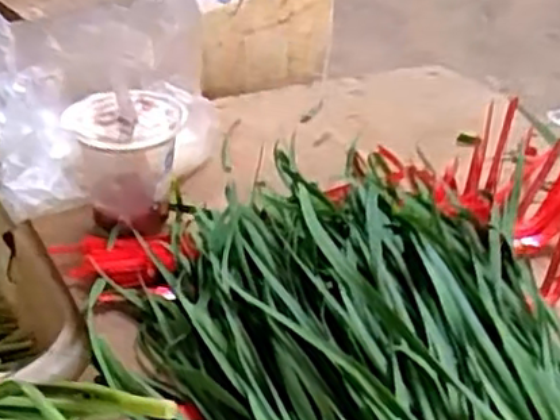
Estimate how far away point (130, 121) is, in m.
0.610
